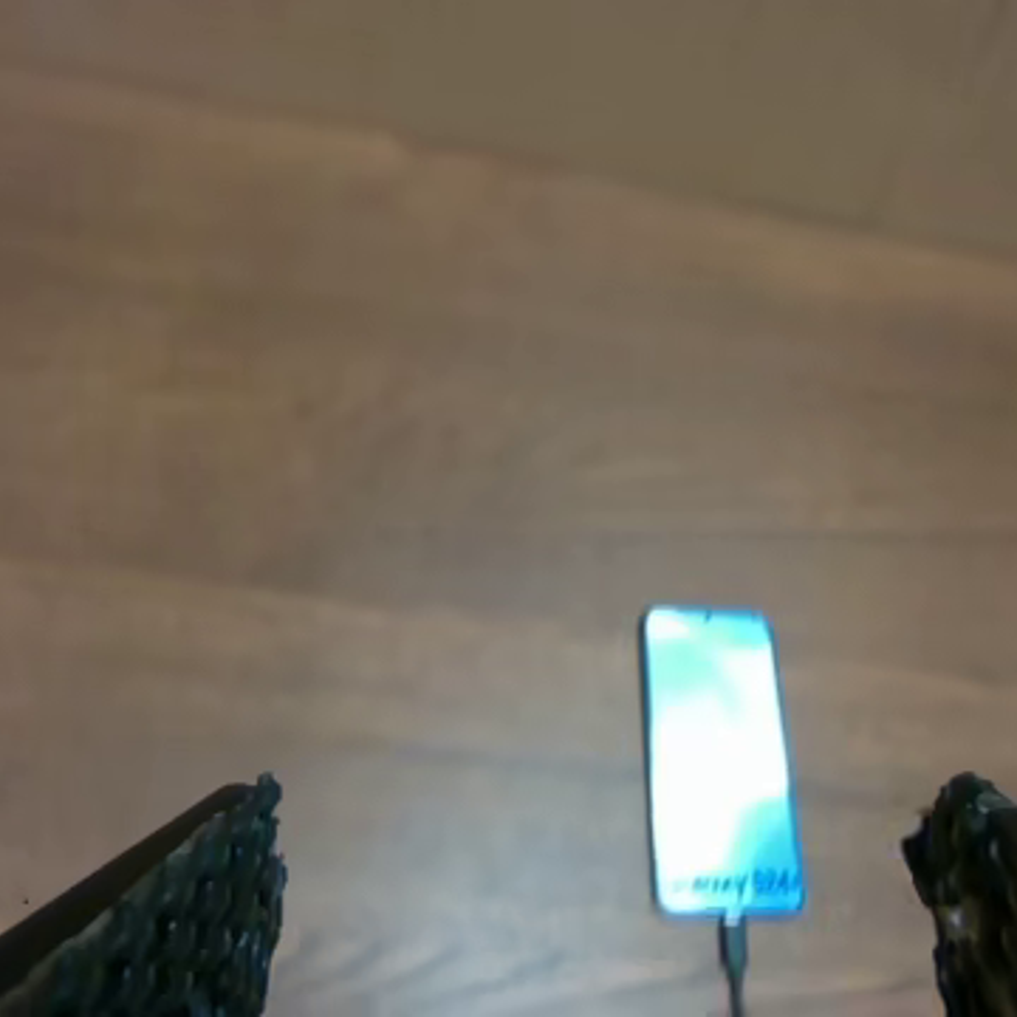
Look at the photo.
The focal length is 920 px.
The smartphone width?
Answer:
about 7.6 centimeters
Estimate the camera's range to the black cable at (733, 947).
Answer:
about 43.7 centimeters
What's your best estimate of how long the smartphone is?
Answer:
about 16.2 centimeters
